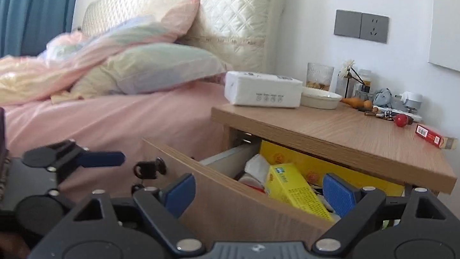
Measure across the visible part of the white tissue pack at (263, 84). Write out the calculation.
Physical span ~ 6.0 cm
Opposite edges: (262, 106), (264, 73)
Span in pixels = sqrt((264 - 262)**2 + (106 - 73)**2) = 33 px
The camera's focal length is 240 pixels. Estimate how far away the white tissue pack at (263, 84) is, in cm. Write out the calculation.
Depth = focal length * physical span / span in pixels = 240 * 6.0 / 33 = 43.6 cm
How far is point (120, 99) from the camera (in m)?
0.419
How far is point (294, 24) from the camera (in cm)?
75.2
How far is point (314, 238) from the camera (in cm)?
17.4
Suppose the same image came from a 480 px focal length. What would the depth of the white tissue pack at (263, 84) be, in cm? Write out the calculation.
Depth = focal length * physical span / span in pixels = 480 * 6.0 / 33 = 87.3 cm
